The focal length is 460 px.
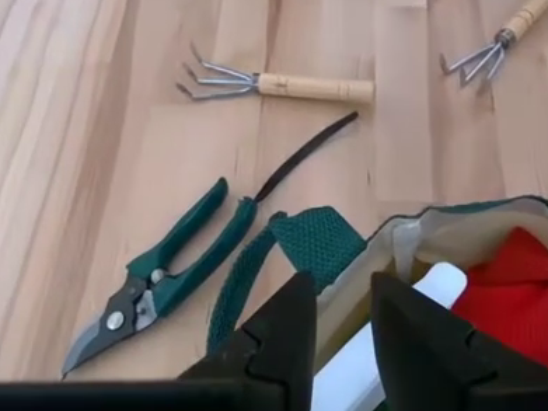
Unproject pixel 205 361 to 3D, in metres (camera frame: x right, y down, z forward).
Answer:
(-0.010, 0.023, 0.066)

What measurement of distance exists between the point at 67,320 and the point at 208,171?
5.66 inches

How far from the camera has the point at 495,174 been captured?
0.322 m

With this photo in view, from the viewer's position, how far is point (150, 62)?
0.409 m

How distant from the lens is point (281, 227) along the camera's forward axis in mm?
174

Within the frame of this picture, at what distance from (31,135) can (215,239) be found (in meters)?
0.191

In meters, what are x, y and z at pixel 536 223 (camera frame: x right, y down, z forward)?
(0.099, 0.007, 0.164)

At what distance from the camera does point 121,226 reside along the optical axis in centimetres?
34.4

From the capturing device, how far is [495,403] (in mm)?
48

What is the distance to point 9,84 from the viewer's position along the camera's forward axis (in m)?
0.418

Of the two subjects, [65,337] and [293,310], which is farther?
[65,337]

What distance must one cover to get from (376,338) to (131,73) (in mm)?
372

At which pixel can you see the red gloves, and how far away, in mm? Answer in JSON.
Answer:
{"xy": [524, 291], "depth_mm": 158}

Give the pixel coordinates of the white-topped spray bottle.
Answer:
(433, 291)

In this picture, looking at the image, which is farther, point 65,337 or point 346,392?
point 65,337

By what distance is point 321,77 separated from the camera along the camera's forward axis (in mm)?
378

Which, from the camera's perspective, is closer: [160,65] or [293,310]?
[293,310]

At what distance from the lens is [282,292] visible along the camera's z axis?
92 mm

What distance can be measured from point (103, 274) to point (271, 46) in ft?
0.764
